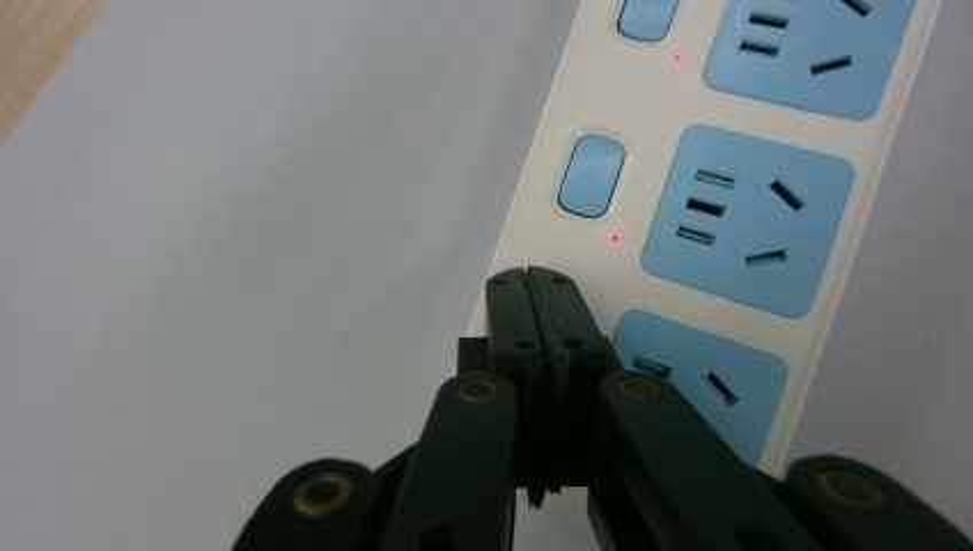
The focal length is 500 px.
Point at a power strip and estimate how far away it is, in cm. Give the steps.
Pixel: (701, 177)
Endpoints: (537, 129), (859, 238)
Size in pixels = √((859 - 537)² + (238 - 129)²) = 340 px
Real size ≈ 7.0 cm
Distance from the camera = focal length · real size / size in pixels = 500 · 7.0 / 340 = 10.3 cm
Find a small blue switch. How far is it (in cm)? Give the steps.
Pixel: (595, 161)
Endpoints: (578, 215), (603, 138)
Size in pixels = √((603 - 578)² + (215 - 138)²) = 81 px
Real size ≈ 1.8 cm
Distance from the camera = focal length · real size / size in pixels = 500 · 1.8 / 81 = 11.1 cm
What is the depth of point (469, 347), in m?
0.090
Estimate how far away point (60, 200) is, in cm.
18.7
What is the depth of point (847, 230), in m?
0.099
